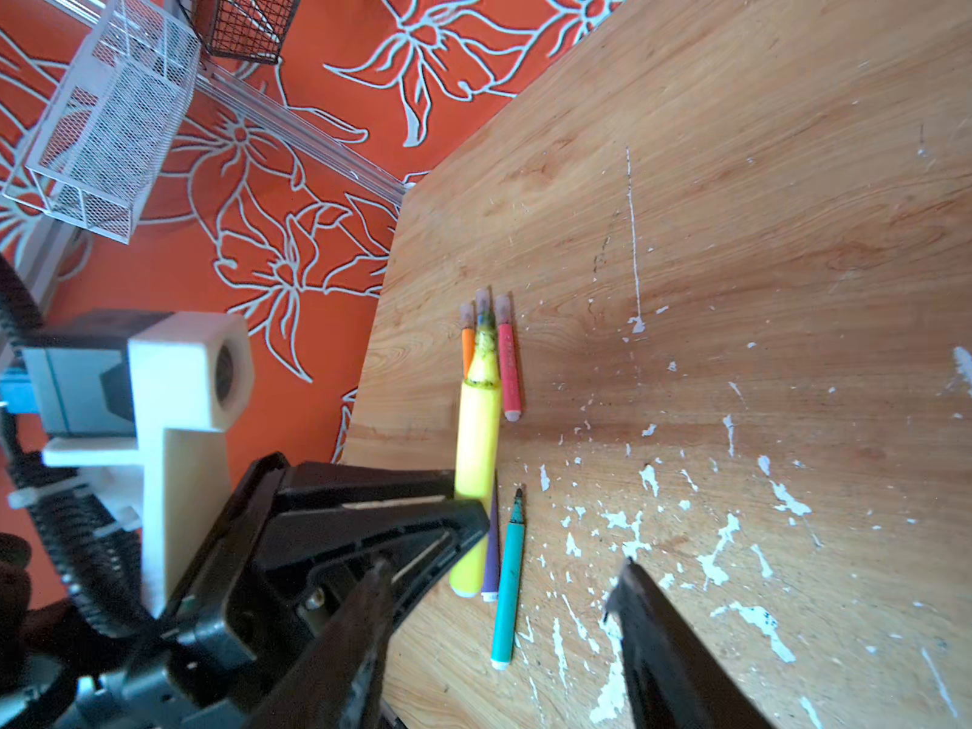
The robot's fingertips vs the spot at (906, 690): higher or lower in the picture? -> higher
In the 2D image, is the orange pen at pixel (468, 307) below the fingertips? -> no
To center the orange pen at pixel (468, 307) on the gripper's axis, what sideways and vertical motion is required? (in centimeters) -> 4.1 centimeters left; 9.2 centimeters down
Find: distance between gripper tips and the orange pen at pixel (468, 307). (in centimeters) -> 42.3 centimeters
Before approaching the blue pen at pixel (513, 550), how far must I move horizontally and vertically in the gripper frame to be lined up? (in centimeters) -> 0.9 centimeters right; 19.7 centimeters down
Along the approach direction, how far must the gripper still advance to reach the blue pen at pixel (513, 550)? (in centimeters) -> 16.8 centimeters
